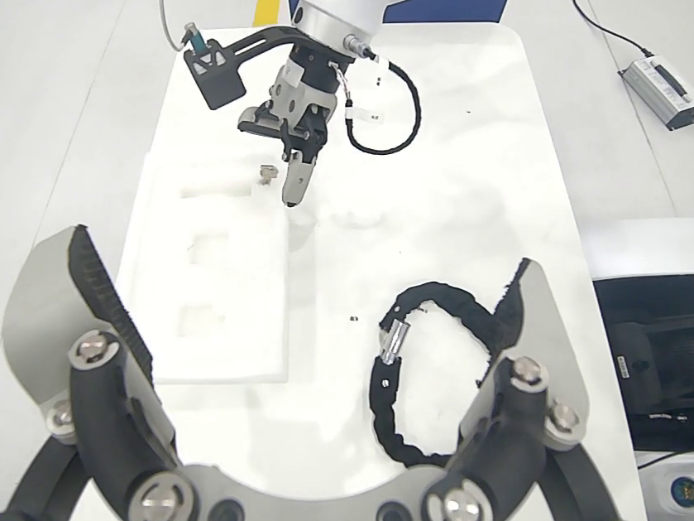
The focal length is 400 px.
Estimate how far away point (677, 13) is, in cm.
154.0
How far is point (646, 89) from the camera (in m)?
1.336
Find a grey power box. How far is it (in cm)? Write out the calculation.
Position in the image: (672, 98)
Endpoints: (635, 61), (693, 121)
Span in the image = sqrt((693 - 635)**2 + (121 - 61)**2) = 83 px
Actual span ~ 28.2 cm
Depth = focal length * actual span / span in the image = 400 * 28.2 / 83 = 135.9 cm
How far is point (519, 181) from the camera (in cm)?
54.0
